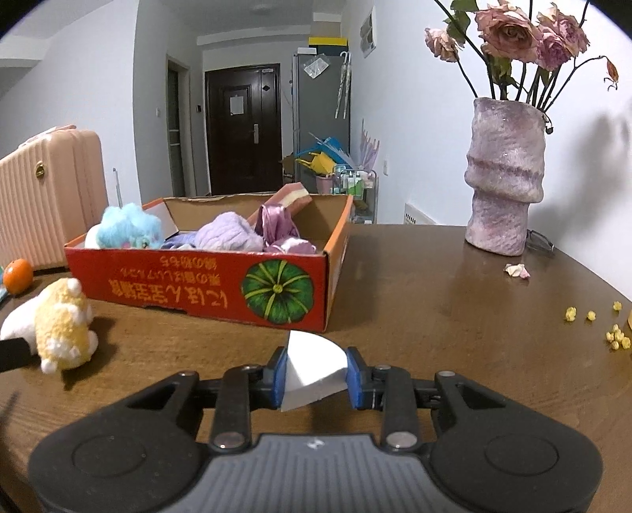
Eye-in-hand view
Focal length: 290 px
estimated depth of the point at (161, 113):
2488 millimetres
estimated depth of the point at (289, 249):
286 millimetres
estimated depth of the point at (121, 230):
249 millimetres
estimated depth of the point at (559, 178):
424 millimetres
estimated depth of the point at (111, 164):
2079 millimetres
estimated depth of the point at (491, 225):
392 millimetres
